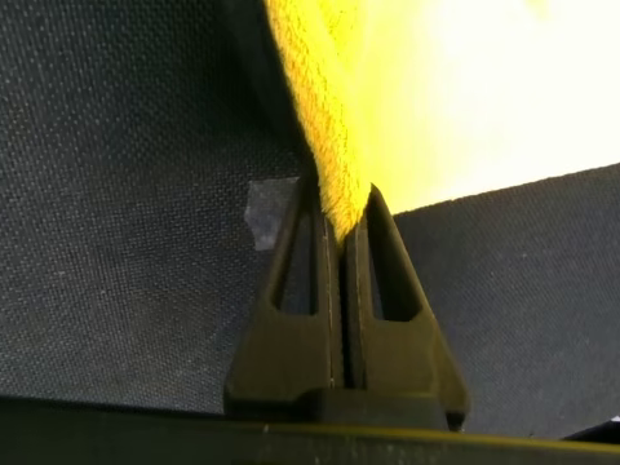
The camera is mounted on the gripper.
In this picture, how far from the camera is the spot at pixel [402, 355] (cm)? around 7.0 cm
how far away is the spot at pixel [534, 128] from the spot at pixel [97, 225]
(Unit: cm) around 14.4 cm
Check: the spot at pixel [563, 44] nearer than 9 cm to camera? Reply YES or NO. NO
